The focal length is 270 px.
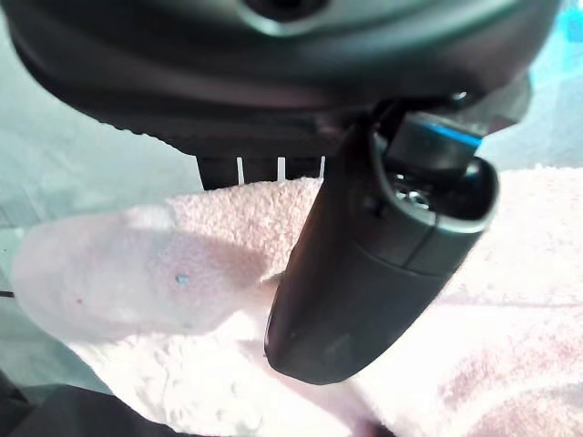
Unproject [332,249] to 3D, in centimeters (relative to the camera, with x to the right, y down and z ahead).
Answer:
(1.0, 0.5, 6.5)

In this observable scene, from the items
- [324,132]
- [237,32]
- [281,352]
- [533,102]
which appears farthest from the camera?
[533,102]

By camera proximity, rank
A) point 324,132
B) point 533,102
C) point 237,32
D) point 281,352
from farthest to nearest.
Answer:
point 533,102, point 281,352, point 324,132, point 237,32

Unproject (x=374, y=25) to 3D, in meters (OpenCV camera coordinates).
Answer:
(0.011, -0.027, 0.037)

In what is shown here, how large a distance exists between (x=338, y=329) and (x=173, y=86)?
2.69 inches

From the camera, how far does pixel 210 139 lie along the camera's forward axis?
0.068m

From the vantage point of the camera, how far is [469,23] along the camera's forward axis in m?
0.035

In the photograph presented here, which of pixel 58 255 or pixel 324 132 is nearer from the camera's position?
pixel 324 132

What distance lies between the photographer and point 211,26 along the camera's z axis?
0.038 meters

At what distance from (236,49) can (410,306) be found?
0.063 metres

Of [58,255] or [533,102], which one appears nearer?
[533,102]

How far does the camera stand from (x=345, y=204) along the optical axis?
0.194 feet

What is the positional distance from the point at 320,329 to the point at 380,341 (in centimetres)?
1.7

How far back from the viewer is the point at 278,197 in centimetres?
12.6

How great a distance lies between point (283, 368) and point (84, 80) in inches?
3.95

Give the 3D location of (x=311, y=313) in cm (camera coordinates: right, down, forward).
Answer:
(0.6, 2.4, 7.8)

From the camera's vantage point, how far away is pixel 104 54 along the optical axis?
42mm

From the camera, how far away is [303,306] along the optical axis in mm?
80

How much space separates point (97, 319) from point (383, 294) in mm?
213

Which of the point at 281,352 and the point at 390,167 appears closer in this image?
the point at 390,167

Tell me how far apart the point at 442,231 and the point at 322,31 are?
38 mm

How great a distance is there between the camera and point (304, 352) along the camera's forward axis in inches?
3.53

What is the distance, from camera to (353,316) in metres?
0.071
